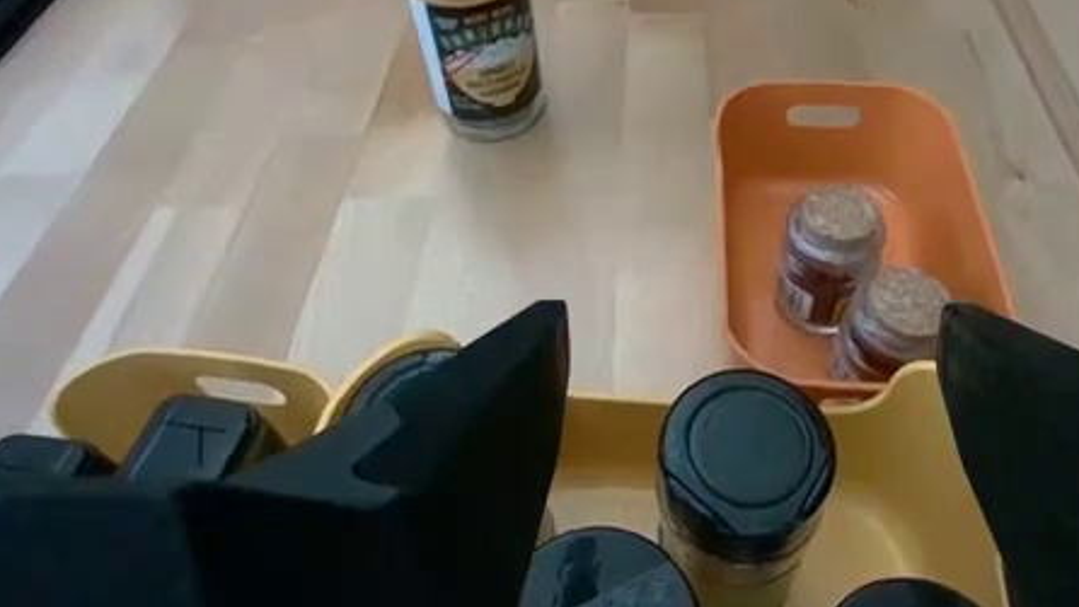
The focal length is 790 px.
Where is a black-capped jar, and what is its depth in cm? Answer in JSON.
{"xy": [743, 482], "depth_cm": 18.0}
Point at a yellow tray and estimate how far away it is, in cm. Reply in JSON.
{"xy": [906, 530], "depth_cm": 27.0}
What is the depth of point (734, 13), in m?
0.502
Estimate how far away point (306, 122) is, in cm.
43.3
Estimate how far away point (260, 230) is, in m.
0.381
